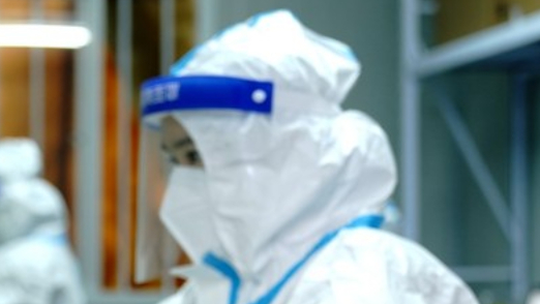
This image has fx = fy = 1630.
Input: Please report the distance between the lens and the face shield at x=181, y=162. Measure in metres. Number only.
Output: 1.74
